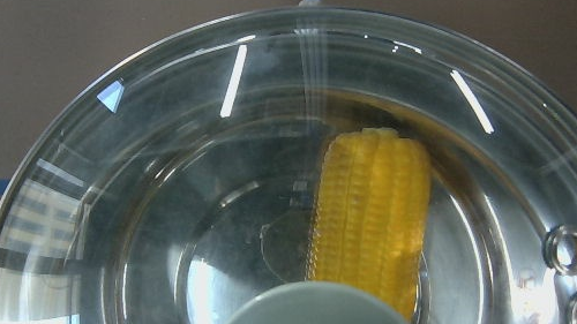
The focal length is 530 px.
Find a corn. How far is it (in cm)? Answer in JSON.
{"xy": [375, 179], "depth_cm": 22.6}
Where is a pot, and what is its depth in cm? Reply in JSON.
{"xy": [159, 204], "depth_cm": 24.6}
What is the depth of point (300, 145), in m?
0.252
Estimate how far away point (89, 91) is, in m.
0.181
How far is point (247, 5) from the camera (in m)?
0.321
